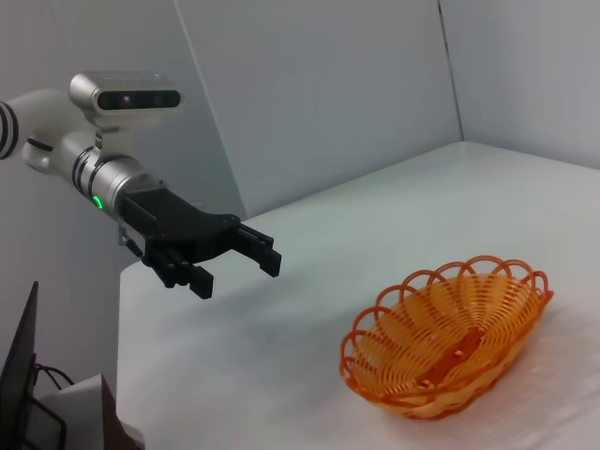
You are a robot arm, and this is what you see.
1. Could you estimate how far the spot at pixel x=66, y=309 is from the camera, in millimetres? No need to be exact. Format: JSON
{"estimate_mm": 1199}
2. Looking at this photo, what's the depth of the spot at pixel x=487, y=61, in millimetres? No need to be exact. Format: JSON
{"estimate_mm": 856}
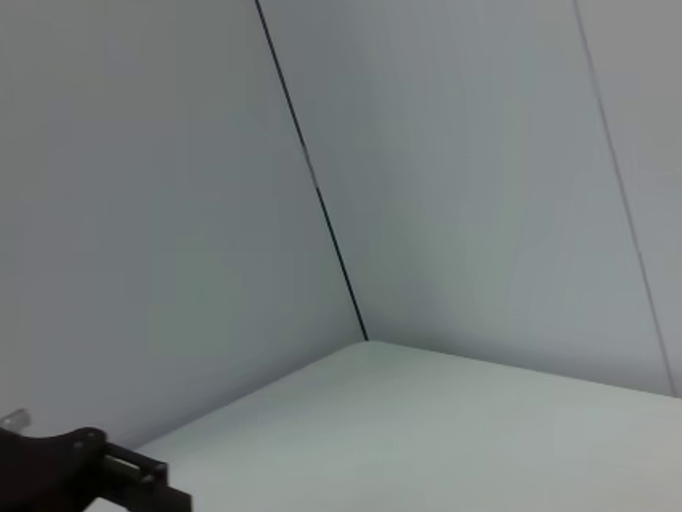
3. Could you estimate how far the spot at pixel x=108, y=477 is from the camera, in millimetres? No need to be exact. Format: JSON
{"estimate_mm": 429}
4. Looking at this photo, what's the depth of the spot at pixel x=188, y=345, in millimetres? No need to be exact. Format: JSON
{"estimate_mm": 933}
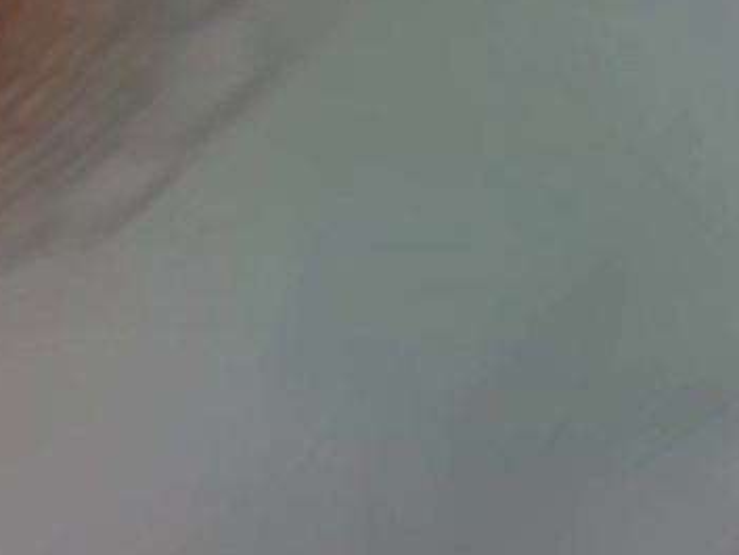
5. Could you estimate how far the spot at pixel x=97, y=472 is from the camera, in millimetres? No need to be exact. Format: JSON
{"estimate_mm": 245}
6. Looking at this photo, what's the depth of the spot at pixel x=241, y=505, in millimetres? No need to be exact. Format: JSON
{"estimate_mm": 240}
